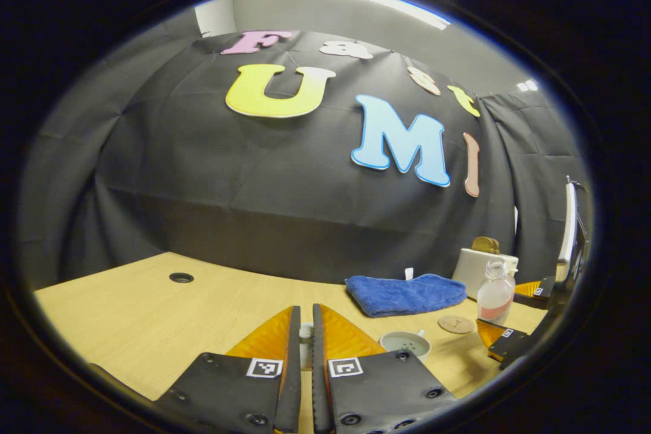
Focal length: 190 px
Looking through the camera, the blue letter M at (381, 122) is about 0.53 m away.
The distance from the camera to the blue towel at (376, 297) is 0.36 m.
